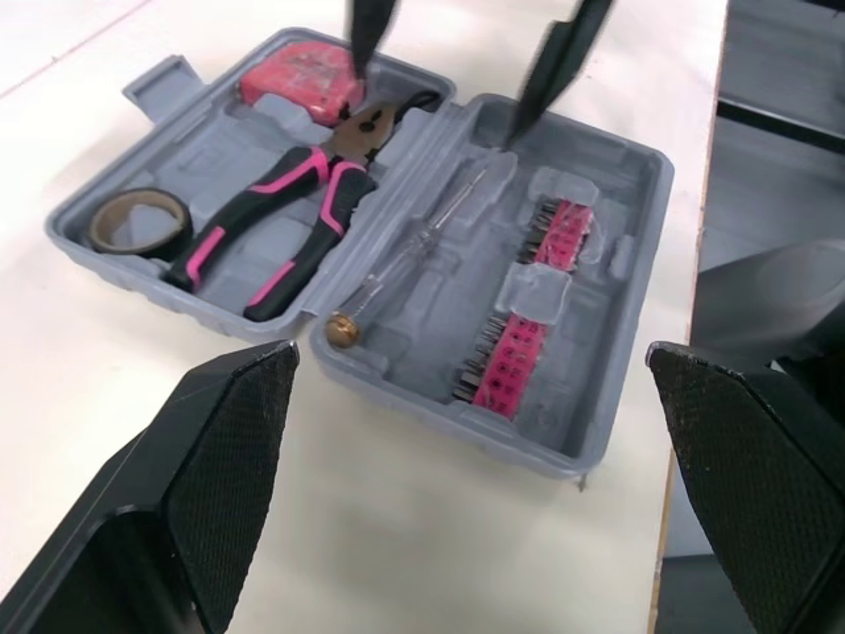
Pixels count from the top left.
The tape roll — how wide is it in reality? about 1.7 inches
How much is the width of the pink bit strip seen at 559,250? about 0.6 inches
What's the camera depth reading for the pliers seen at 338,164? about 10.3 inches
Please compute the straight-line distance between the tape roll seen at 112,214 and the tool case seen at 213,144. about 2.5 inches
